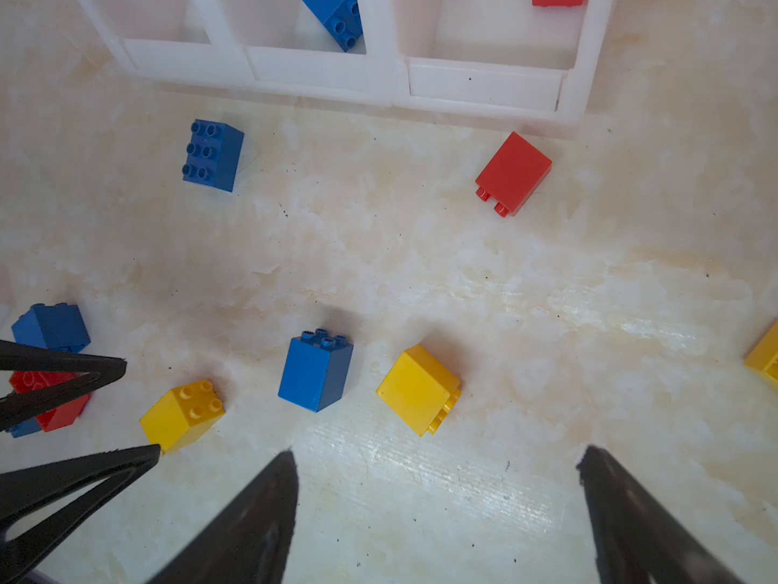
> Tell me: the blue square brick at (x=214, y=149) or the small red lego at (x=515, y=172), which is nearer the camera?
[a] the blue square brick
[b] the small red lego
[b] the small red lego
> The small red lego at (x=515, y=172) — how wide is it in reality?
[a] 3.2 cm
[b] 5.3 cm
[c] 14.5 cm
[d] 8.8 cm
[a] 3.2 cm
> Checking: how far is the blue square brick at (x=214, y=149) from the small red lego at (x=515, y=172)?
[a] 42.6 cm
[b] 23.4 cm
[b] 23.4 cm
